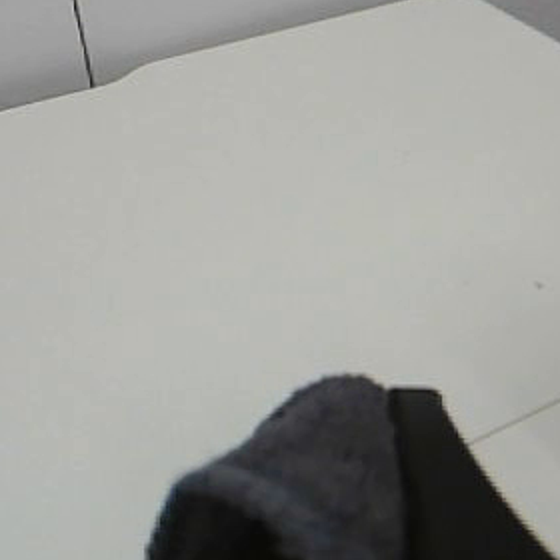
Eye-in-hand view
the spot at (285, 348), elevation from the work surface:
0 cm
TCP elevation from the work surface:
36 cm
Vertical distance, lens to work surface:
46 cm
